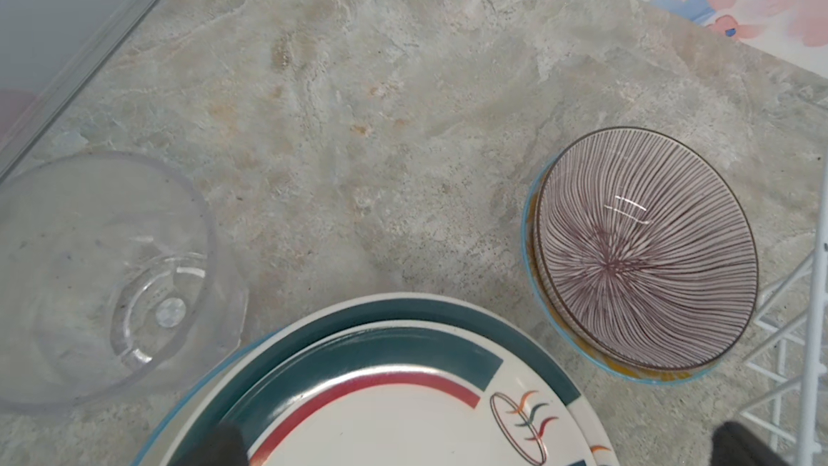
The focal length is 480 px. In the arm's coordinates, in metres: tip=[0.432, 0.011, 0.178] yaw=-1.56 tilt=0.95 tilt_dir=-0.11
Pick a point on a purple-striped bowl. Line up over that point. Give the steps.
Purple-striped bowl: pixel (642, 254)
Going straight down, the gripper lands at: (421, 445)
Error right in the picture ≈ 0.124 m
Error up in the picture ≈ 0.091 m
Picture right, in the arm's axes = (cos(yaw), sin(yaw)) = (cos(-1.56), sin(-1.56)) = (0.011, -1.000)
Picture up, in the arm's axes = (-sin(yaw), cos(yaw)) = (1.000, 0.011)
Move = error right × picture right + error up × picture up = 0.124 × (0.011, -1.000) + 0.091 × (1.000, 0.011) = (0.092, -0.123) m
Goal = tip + move = (0.432, 0.011) + (0.092, -0.123) = (0.524, -0.112) m
Distance to move = √(0.092² + (-0.123)²) = 0.154 m
Lined up before the move (within 0.02 m)? 0.154 ≥ 0.02, so no
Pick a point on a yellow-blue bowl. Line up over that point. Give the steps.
Yellow-blue bowl: pixel (624, 369)
Going straight down, the gripper lands at: (421, 445)
Error right in the picture ≈ 0.088 m
Error up in the picture ≈ 0.028 m
Picture right, in the arm's axes = (cos(yaw), sin(yaw)) = (cos(-1.56), sin(-1.56)) = (0.011, -1.000)
Picture up, in the arm's axes = (-sin(yaw), cos(yaw)) = (1.000, 0.011)
Move = error right × picture right + error up × picture up = 0.088 × (0.011, -1.000) + 0.028 × (1.000, 0.011) = (0.029, -0.088) m
Goal = tip + move = (0.432, 0.011) + (0.029, -0.088) = (0.461, -0.077) m
Distance to move = √(0.029² + (-0.088)²) = 0.093 m
Lined up before the move (within 0.02 m)? 0.093 ≥ 0.02, so no
